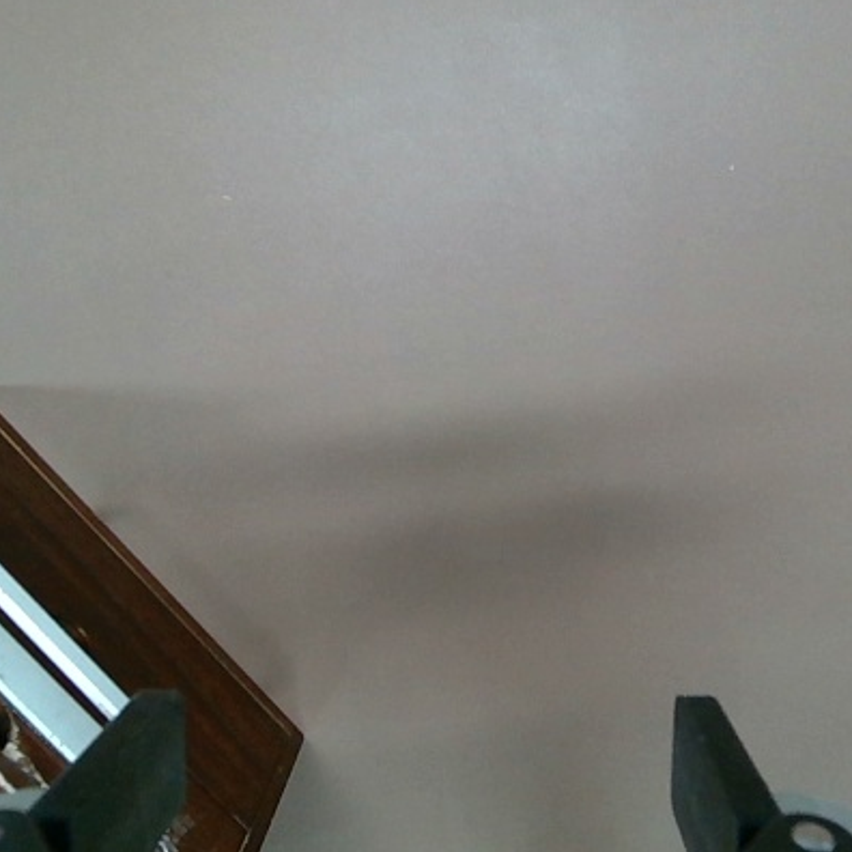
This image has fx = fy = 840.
In 3D, how far are the fingertips from the handle?
(A) 18.3 cm
(B) 26.4 cm
(C) 38.0 cm
C
